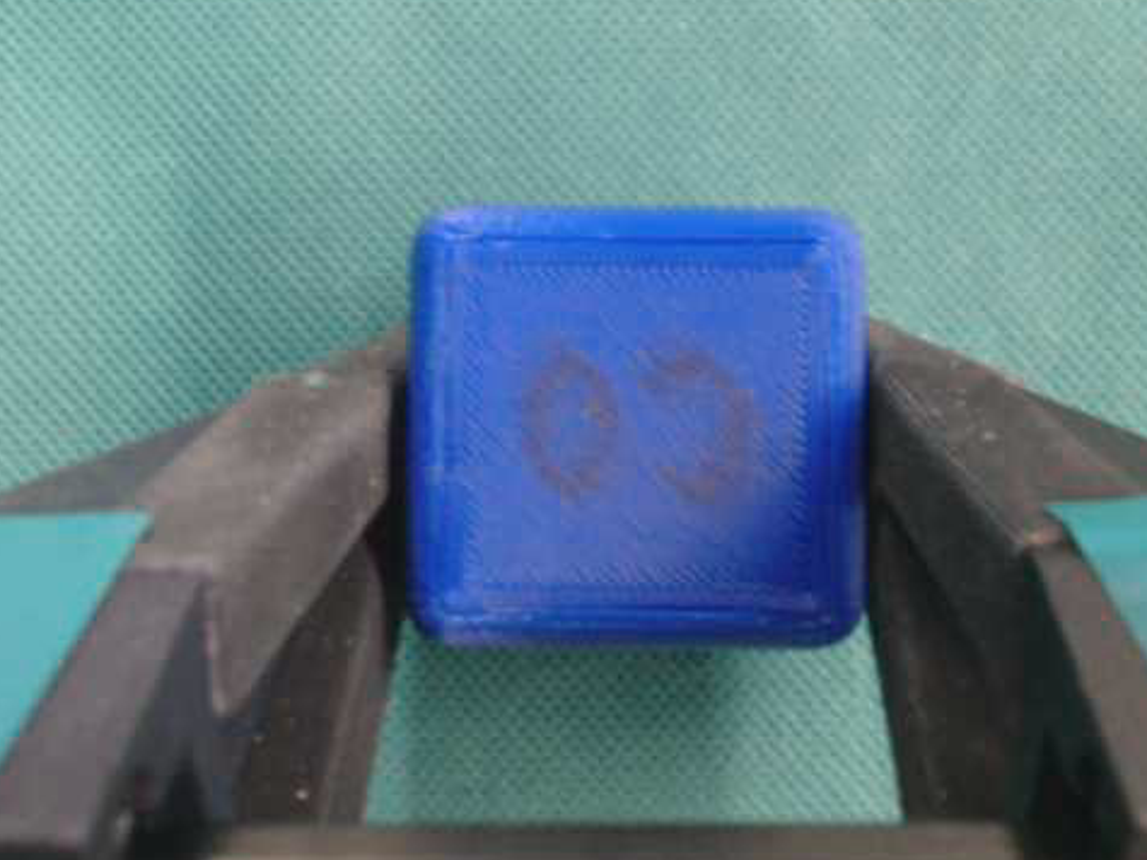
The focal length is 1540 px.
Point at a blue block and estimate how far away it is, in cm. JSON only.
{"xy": [638, 423], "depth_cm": 13.3}
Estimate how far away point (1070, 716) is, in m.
0.086
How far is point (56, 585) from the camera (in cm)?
9.1
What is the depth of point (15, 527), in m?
0.097
